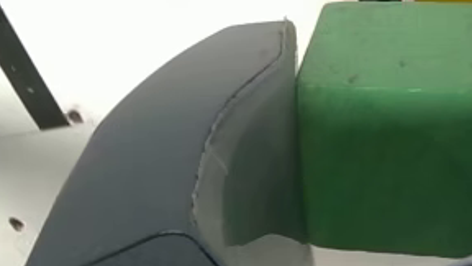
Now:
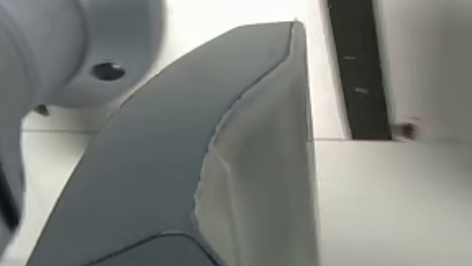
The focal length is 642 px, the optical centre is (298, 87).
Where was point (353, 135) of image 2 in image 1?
[40, 127]
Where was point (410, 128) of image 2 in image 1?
[75, 114]
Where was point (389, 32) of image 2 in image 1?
[28, 45]
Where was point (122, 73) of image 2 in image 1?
out of view
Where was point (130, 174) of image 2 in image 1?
on the gripper
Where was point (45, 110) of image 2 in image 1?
out of view
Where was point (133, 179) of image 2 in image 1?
on the gripper
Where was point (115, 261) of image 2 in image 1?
on the gripper
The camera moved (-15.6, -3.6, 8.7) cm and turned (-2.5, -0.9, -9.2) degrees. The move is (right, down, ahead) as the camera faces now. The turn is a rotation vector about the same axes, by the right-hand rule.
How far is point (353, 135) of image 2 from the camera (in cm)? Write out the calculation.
In image 1: (40, 127)
Lens distortion: small
Corrected for the turn = (40, 127) rotated by (2.5, 0.9, 9.2) degrees = (51, 58)
Parallax in x = 51 - 353 = -302 px
Pixels from centre = 51 - 298 = -247 px
Depth = (focal length * move right - pixels from centre * move ahead) / parallax = (642 * (-15.6) - (-247) * 8.7) / (-302) = (-10015.2 - (-2148.9)) / (-302) = -7866.3 / (-302) = 26.0 cm
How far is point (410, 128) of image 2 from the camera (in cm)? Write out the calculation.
In image 1: (75, 114)
Lens distortion: small
Corrected for the turn = (75, 114) rotated by (2.5, 0.9, 9.2) degrees = (87, 51)
Parallax in x = 87 - 410 = -323 px
Pixels from centre = 87 - 298 = -211 px
Depth = (focal length * move right - pixels from centre * move ahead) / parallax = (642 * (-15.6) - (-211) * 8.7) / (-323) = (-10015.2 - (-1835.7)) / (-323) = -8179.5 / (-323) = 25.3 cm
